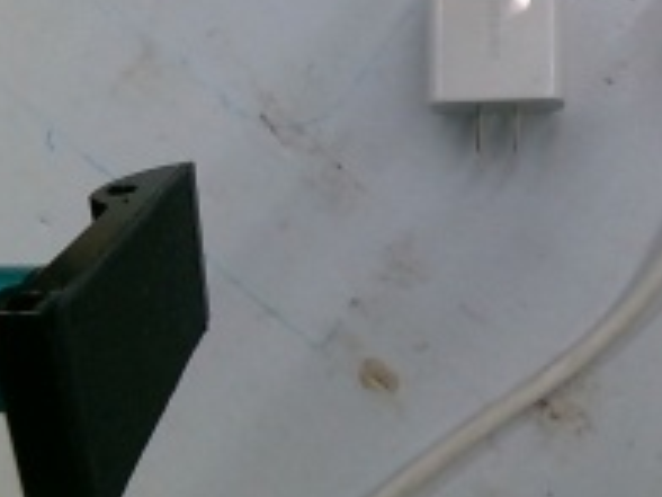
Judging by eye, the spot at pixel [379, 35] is 277 mm from the camera.
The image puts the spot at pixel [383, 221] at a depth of 276 mm.
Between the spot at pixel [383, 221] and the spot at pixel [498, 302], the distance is 52 mm.
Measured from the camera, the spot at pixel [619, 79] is 253 mm away.
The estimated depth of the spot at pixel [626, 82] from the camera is 253 mm.
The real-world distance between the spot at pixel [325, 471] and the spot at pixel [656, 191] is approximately 160 mm.
